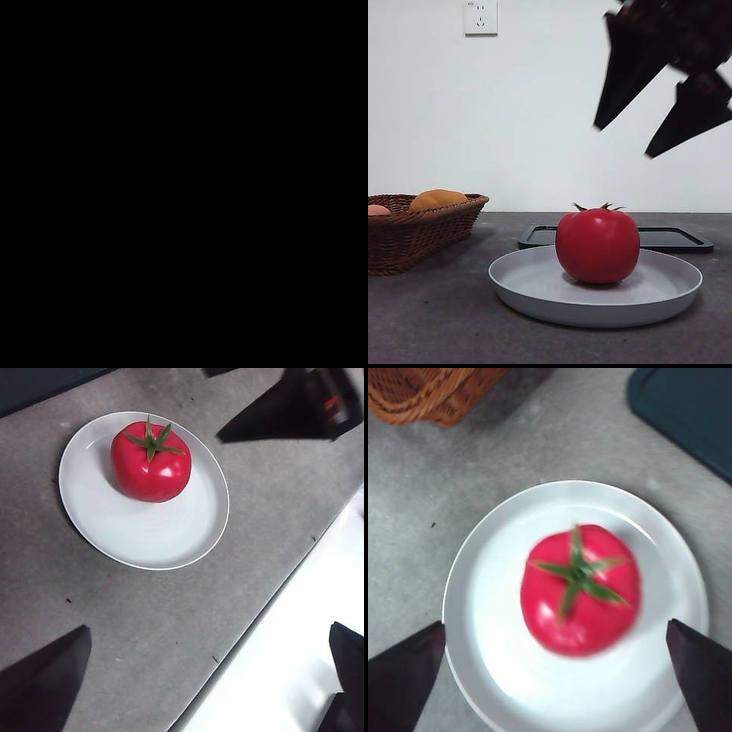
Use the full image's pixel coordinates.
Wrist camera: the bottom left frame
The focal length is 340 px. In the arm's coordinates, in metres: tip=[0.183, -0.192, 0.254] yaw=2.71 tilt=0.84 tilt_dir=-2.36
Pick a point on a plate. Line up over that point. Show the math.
Plate: pixel (153, 535)
Where the gripper would land: (120, 676)
Gap right in the image ≈ 0.019 m
Gap up in the image ≈ 0.145 m
Image right, in the arm's axes = (cos(yaw), sin(yaw)) = (cos(2.71), sin(2.71)) = (-0.908, 0.418)
Image up, in the arm's axes = (-sin(yaw), cos(yaw)) = (-0.418, -0.908)
Move = gap right × image right + gap up × image up = 0.019 × (-0.908, 0.418) + 0.145 × (-0.418, -0.908) = (-0.078, -0.124) m
Target = tip + move = (0.183, -0.192) + (-0.078, -0.124) = (0.105, -0.316) m
Length of the move = √((-0.078)² + (-0.124)²) = 0.146 m
Lined up already (within 0.02 m)? 0.146 ≥ 0.02, so no
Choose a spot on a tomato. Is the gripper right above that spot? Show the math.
Tomato: pixel (151, 461)
Where the gripper would land: (120, 676)
Gap right in the image ≈ 0.000 m
Gap up in the image ≈ 0.195 m
Image right, in the arm's axes = (cos(yaw), sin(yaw)) = (cos(2.71), sin(2.71)) = (-0.908, 0.418)
Image up, in the arm's axes = (-sin(yaw), cos(yaw)) = (-0.418, -0.908)
Move = gap right × image right + gap up × image up = 0.000 × (-0.908, 0.418) + 0.195 × (-0.418, -0.908) = (-0.082, -0.177) m
Target = tip + move = (0.183, -0.192) + (-0.082, -0.177) = (0.101, -0.369) m
Length of the move = √((-0.082)² + (-0.177)²) = 0.195 m
Lined up (within 0.02 m)? 0.195 ≥ 0.02, so no
